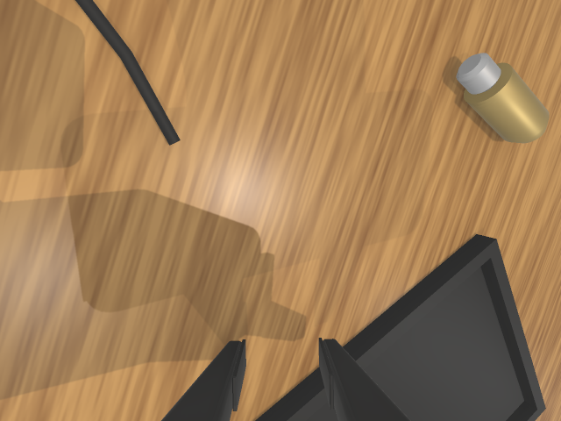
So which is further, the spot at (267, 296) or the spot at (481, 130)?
the spot at (481, 130)
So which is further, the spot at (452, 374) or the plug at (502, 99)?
the spot at (452, 374)
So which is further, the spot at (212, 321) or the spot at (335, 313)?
the spot at (335, 313)
